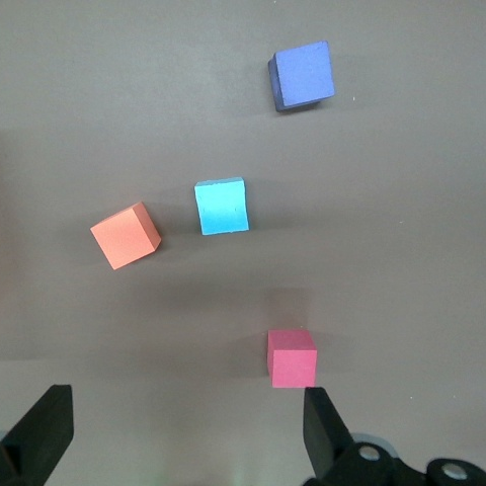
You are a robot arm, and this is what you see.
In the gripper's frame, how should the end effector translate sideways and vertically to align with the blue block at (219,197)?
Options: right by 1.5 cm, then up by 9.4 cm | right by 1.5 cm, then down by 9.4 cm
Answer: right by 1.5 cm, then up by 9.4 cm
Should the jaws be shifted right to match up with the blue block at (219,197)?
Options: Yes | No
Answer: Yes
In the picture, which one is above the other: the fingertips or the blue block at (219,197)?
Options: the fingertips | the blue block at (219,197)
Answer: the blue block at (219,197)
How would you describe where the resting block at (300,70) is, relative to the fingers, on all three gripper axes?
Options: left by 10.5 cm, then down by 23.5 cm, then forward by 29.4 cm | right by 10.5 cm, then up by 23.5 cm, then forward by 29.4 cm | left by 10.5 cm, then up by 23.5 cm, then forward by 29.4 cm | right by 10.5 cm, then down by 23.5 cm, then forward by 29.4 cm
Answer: right by 10.5 cm, then up by 23.5 cm, then forward by 29.4 cm
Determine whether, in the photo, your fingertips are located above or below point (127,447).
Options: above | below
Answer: above
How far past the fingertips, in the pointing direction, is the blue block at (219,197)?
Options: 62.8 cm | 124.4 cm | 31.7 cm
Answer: 31.7 cm
